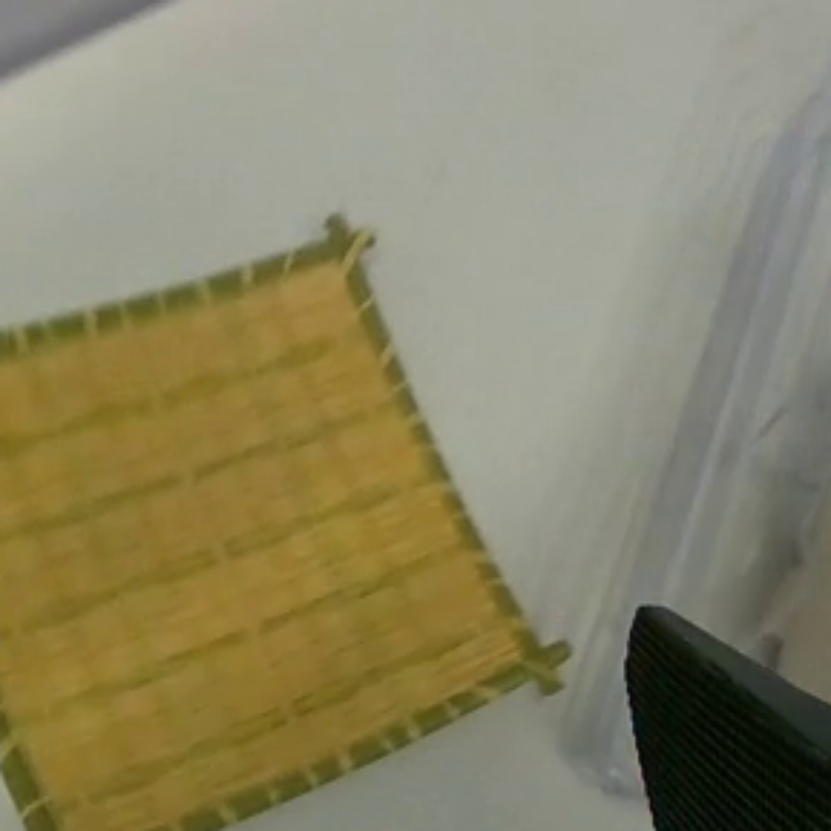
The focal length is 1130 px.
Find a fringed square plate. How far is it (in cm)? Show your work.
Pixel: (185, 490)
Edge pixels: (129, 299), (303, 789)
Apparent size = √((303 − 129)² + (789 − 299)²) = 520 px
Physical size ≈ 21.2 cm
Distance from the camera = focal length × physical size / apparent size = 1130 × 21.2 / 520 = 46.1 cm
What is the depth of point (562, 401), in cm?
52.4
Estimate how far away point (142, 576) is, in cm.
43.7
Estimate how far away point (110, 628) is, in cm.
42.7
